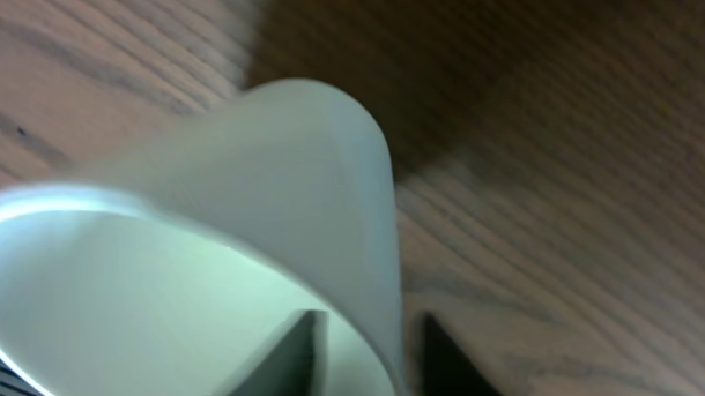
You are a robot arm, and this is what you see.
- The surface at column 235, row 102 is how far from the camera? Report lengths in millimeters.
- 122 millimeters.
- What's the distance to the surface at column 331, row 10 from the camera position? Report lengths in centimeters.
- 10.7 centimeters.
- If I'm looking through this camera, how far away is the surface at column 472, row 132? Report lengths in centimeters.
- 11.8 centimeters.
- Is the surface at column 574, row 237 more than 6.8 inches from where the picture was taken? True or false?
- False.
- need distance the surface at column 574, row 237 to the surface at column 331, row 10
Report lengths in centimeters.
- 11.3 centimeters.
